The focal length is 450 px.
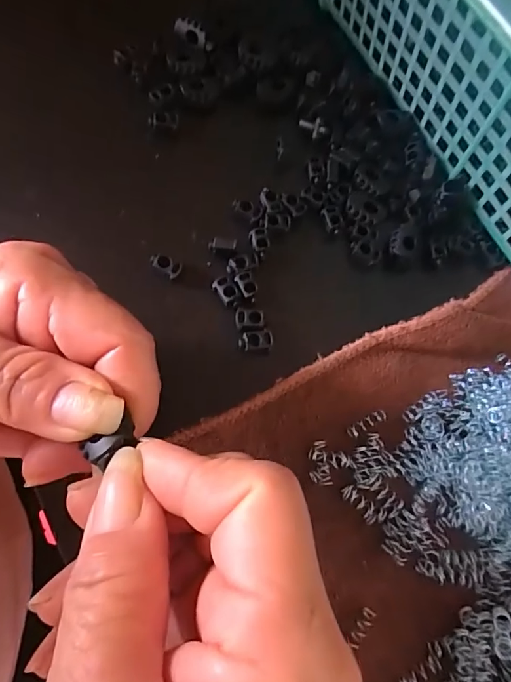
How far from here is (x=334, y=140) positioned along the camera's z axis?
9.70 inches

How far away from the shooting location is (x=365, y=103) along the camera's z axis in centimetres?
25.0

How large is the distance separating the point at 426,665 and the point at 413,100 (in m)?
0.264

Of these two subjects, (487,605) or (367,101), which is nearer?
(487,605)

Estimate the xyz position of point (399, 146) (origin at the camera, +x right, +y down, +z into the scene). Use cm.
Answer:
(7.8, -10.5, 24.4)

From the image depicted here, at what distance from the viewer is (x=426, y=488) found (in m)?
0.197

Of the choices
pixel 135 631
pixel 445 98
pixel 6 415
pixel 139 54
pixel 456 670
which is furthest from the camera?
pixel 139 54

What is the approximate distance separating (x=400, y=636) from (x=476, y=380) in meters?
0.116

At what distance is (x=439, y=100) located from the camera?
22.2 cm

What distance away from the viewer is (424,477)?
19.8 centimetres

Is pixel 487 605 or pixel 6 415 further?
pixel 487 605

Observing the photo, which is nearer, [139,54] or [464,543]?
[464,543]

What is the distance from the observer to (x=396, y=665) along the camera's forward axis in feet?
0.588

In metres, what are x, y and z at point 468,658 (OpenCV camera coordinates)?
(0.084, 0.125, 0.179)

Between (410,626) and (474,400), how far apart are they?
101 millimetres

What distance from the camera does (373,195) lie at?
0.779 feet

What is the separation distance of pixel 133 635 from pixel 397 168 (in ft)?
0.775

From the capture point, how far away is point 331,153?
24.3 cm

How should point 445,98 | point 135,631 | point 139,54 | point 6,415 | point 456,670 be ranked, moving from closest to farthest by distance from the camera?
point 135,631, point 6,415, point 456,670, point 445,98, point 139,54

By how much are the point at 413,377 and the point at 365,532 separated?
0.075 m

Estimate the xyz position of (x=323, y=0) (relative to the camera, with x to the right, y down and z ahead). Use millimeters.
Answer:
(40, -198, 263)

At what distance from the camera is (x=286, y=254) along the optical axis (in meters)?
0.242

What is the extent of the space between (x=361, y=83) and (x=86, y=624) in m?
0.275
